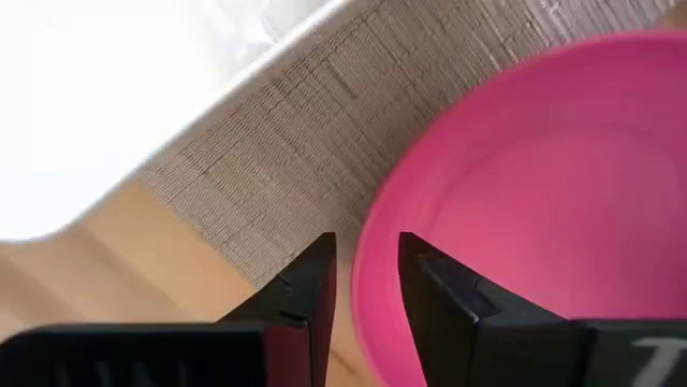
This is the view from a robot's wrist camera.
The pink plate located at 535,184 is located 7.7 cm from the end effector's fingertips.
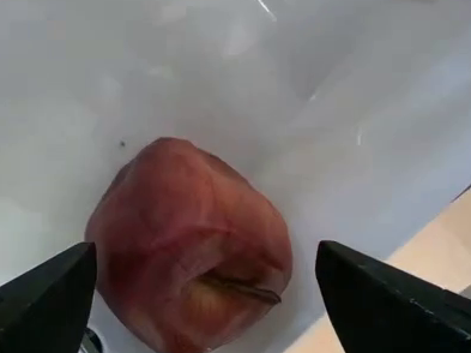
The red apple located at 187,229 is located 1.3 cm from the end effector's fingertips.
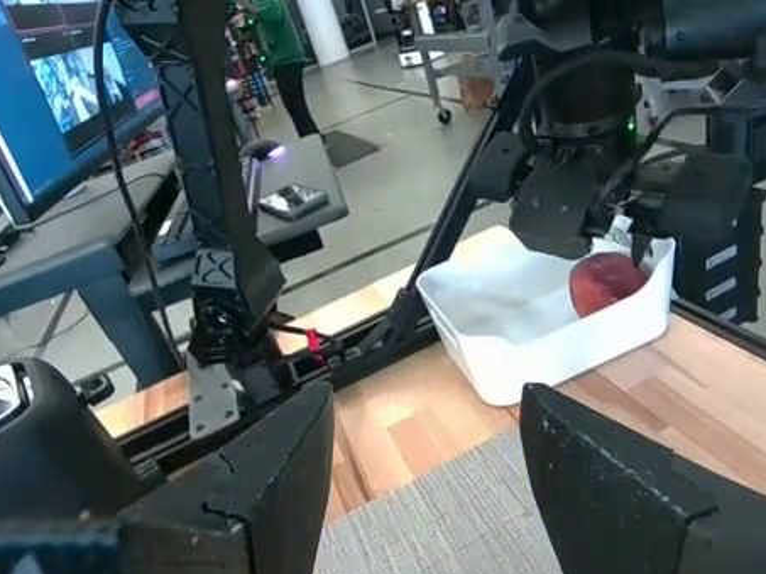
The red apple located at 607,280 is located 40.5 cm from the end effector's fingertips.
